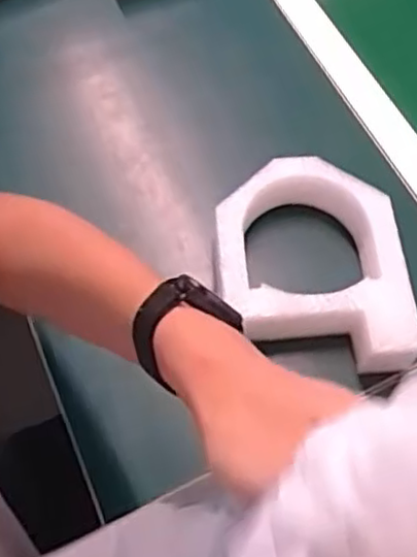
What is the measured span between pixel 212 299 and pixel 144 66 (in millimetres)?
405

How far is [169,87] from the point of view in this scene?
2.231ft

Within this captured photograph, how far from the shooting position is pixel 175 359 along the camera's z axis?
308mm

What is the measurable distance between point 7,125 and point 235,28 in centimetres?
24.1

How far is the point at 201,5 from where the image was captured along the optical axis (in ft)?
2.220

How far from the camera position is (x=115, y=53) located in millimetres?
666

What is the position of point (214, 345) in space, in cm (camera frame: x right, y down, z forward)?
(0.3, 2.7, 30.3)

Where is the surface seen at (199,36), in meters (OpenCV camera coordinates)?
(-0.010, -0.240, 0.676)

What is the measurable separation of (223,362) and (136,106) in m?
0.421

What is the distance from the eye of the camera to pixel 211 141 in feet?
2.245

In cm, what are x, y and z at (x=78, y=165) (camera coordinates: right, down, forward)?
(-11.7, -10.3, 63.7)

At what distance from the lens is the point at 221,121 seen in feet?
2.257

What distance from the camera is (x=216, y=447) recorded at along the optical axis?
27.8cm

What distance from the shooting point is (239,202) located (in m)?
0.551

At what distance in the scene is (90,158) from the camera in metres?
0.626

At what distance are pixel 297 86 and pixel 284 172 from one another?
164 mm
